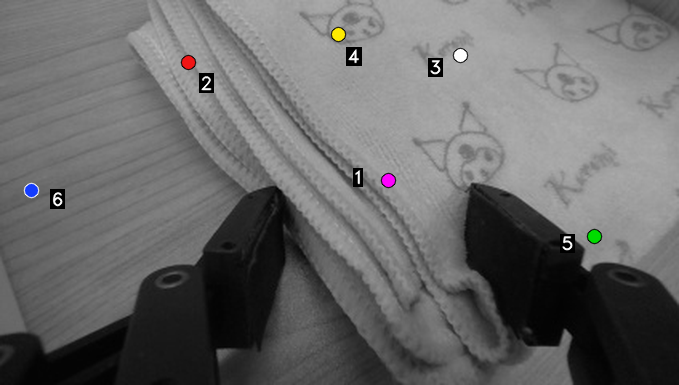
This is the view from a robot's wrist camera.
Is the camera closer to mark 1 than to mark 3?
Yes.
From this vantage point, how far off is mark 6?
108mm.
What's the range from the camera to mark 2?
103mm.
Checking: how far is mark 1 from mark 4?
49mm.
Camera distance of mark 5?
89mm.
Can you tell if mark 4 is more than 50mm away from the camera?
Yes.
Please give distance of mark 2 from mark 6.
64mm.
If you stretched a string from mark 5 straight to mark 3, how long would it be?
64mm.
